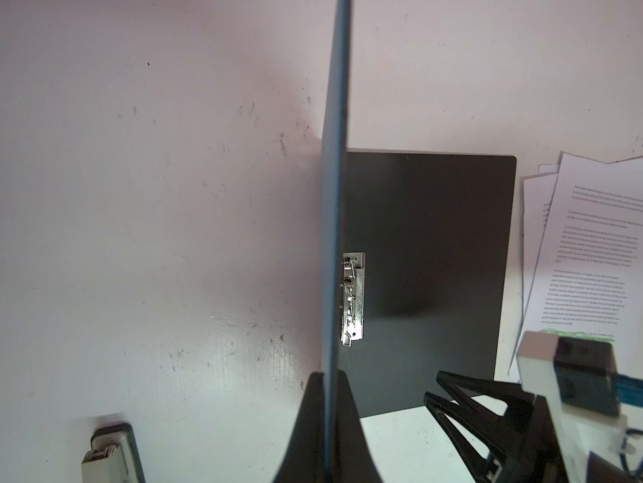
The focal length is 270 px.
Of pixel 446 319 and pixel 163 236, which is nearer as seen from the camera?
pixel 163 236

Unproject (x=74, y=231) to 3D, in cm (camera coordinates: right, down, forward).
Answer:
(-23.3, -0.9, 25.2)

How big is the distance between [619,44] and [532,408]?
43.4cm

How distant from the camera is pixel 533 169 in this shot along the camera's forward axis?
1.133ft

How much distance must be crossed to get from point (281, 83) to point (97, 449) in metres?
0.39

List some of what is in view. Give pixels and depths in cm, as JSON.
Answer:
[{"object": "files", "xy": [592, 250], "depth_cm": 38.6}]

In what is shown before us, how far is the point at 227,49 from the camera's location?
0.25 metres

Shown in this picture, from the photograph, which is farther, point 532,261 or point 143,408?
point 532,261

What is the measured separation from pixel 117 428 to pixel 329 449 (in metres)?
0.34

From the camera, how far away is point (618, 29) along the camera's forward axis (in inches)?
13.33

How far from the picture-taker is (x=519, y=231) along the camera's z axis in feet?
1.17

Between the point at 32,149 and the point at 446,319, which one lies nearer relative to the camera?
the point at 32,149

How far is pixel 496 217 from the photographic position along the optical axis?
34.3 centimetres

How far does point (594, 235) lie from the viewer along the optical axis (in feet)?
1.25

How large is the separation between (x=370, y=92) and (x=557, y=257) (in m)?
0.33

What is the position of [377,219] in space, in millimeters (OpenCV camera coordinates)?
(64, -24, 310)

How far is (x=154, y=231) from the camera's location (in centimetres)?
26.6

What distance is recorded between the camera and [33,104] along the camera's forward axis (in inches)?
9.08
